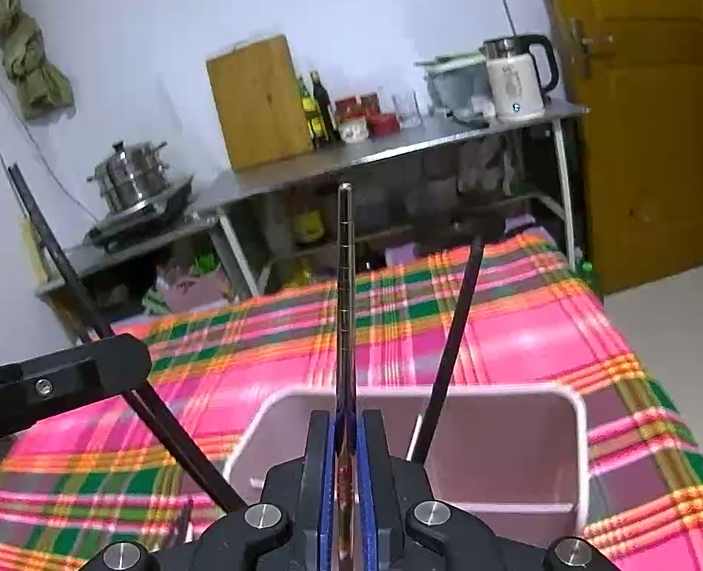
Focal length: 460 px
Prompt: Is the surface at (367, 120) or is the surface at (667, 524) the farther one from the camera? Reply in plain English.
Response: The surface at (367, 120) is the more distant one.

Prompt: How far does the surface at (248, 13) lie from the point of view of this shot, in cm? Reply in plain English.
Response: Looks like 138cm.

Prompt: Distance of the surface at (583, 396) from the lens, in cm? Reply in plain English.
Response: About 32cm from the camera.

